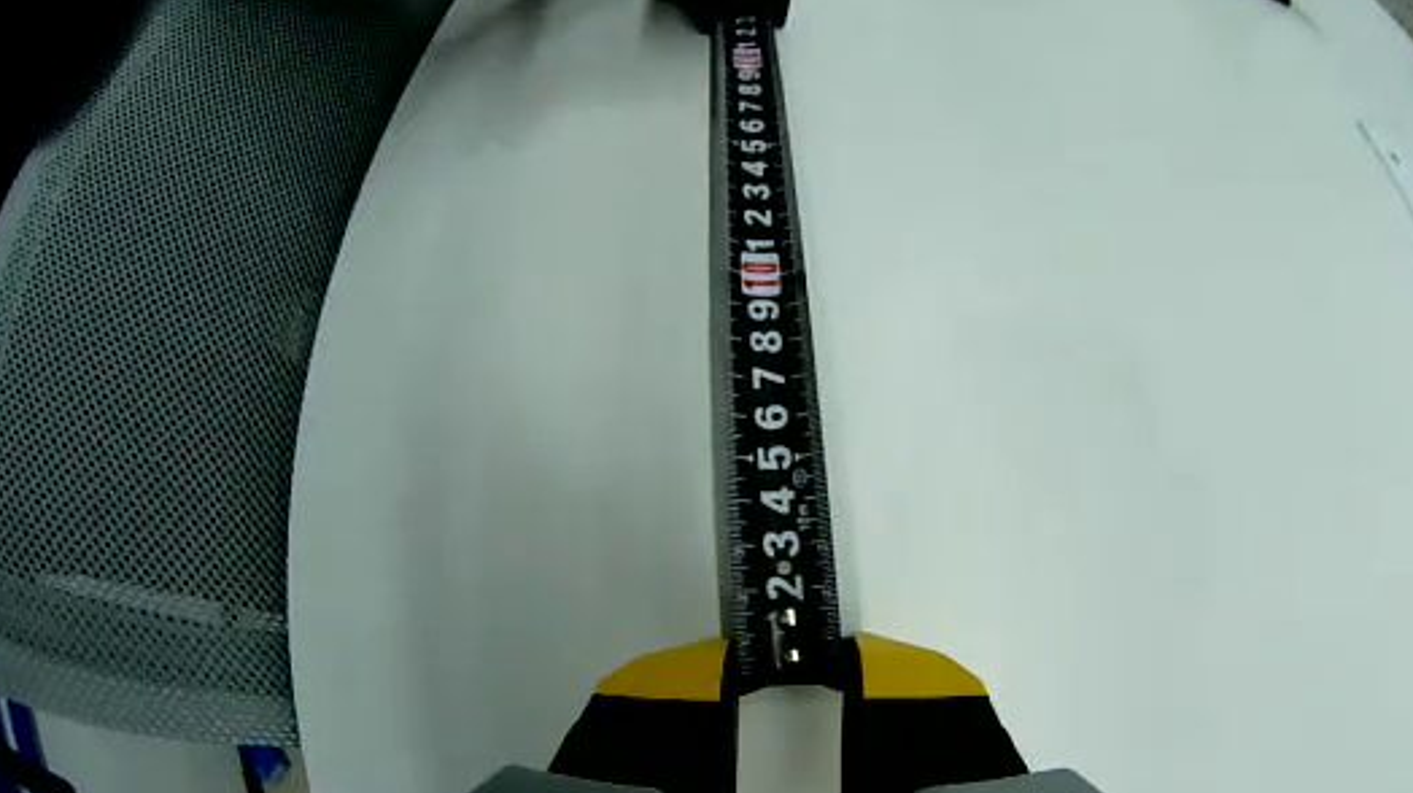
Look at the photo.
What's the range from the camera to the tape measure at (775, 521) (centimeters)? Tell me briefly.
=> Relative to the camera, the tape measure at (775, 521) sits at a depth of 11.9 centimeters.
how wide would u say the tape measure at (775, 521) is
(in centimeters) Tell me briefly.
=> The real width of the tape measure at (775, 521) is roughly 2.3 centimeters.
